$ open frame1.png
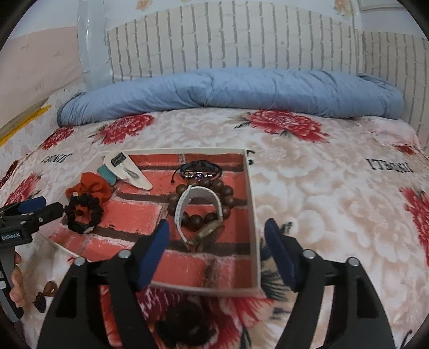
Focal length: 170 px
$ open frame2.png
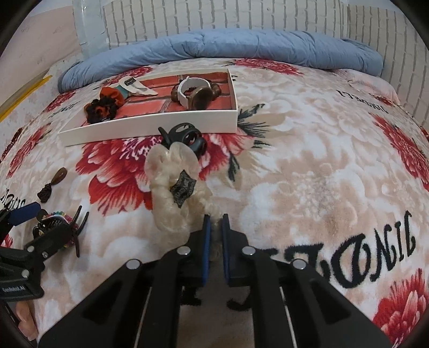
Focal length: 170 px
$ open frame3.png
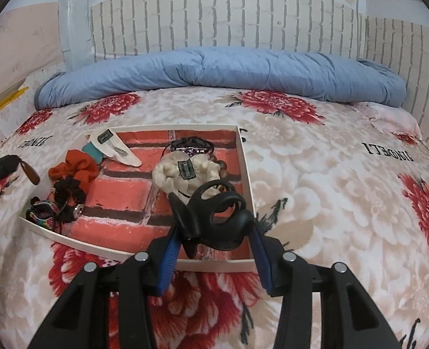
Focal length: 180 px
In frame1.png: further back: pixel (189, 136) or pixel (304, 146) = pixel (189, 136)
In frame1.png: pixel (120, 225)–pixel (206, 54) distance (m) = 1.029
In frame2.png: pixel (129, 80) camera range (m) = 0.318
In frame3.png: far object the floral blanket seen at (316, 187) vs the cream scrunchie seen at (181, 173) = floral blanket
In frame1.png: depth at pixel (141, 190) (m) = 0.269
